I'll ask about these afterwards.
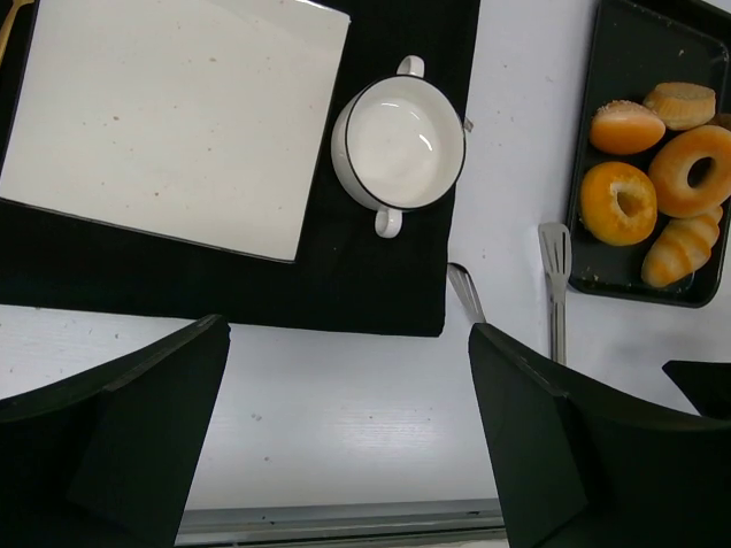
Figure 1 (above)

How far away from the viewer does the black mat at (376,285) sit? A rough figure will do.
16 inches
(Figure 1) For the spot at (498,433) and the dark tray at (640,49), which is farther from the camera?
the dark tray at (640,49)
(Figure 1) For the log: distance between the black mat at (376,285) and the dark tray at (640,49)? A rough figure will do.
16 inches
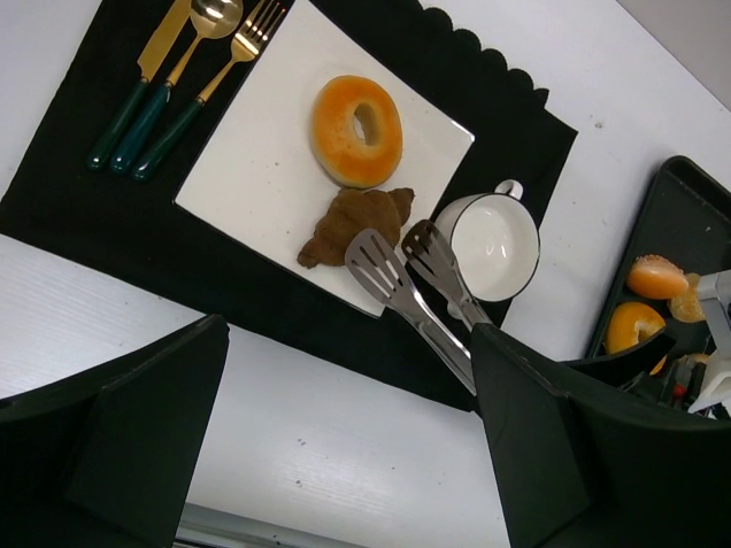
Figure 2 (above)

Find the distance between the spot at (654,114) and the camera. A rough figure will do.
23 inches
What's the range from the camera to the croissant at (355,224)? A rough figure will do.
16 inches
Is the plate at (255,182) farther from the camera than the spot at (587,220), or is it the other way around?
the spot at (587,220)
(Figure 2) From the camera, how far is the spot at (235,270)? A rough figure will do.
16 inches
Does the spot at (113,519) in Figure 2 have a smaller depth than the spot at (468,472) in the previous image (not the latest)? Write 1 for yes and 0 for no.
1
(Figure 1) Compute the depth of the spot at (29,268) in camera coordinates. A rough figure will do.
13 inches
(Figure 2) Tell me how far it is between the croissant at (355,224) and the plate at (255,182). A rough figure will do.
4 inches
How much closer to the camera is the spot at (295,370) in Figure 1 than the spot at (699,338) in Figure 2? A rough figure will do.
9 inches
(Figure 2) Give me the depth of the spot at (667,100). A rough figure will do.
23 inches
